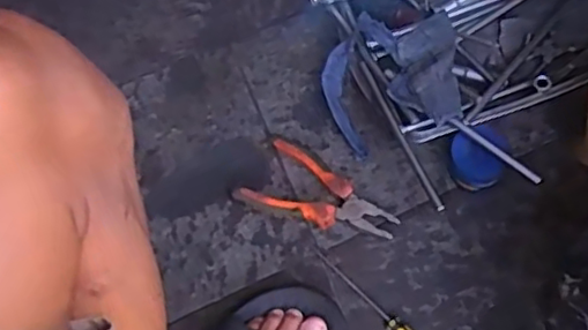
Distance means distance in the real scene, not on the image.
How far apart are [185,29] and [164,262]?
0.29m

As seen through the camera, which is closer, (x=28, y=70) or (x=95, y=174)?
(x=28, y=70)

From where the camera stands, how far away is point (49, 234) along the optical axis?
359 millimetres

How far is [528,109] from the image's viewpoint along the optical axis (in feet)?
2.32

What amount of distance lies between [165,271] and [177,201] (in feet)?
0.26

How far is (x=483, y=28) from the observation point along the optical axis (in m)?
0.76

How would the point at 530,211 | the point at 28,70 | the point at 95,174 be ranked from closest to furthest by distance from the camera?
the point at 28,70
the point at 95,174
the point at 530,211

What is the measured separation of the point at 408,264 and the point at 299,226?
4.72 inches

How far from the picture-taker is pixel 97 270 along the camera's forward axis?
0.39m

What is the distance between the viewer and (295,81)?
805 millimetres

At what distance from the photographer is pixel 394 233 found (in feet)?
2.30

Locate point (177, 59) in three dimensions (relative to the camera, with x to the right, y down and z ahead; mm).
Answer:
(-137, -128, 854)

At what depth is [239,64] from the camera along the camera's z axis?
2.726ft

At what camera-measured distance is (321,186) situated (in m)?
0.74

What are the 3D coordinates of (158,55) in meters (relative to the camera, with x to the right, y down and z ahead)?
(-0.159, -0.133, 0.859)

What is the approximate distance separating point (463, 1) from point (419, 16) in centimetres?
6.3

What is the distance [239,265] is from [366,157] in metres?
0.17

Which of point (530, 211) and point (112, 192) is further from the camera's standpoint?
point (530, 211)

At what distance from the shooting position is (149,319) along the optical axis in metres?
0.43

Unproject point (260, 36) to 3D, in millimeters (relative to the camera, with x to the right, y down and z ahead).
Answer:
(-39, -157, 840)

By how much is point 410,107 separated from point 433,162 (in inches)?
2.98

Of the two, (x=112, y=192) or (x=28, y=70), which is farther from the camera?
(x=112, y=192)

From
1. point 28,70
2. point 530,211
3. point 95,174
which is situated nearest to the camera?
point 28,70
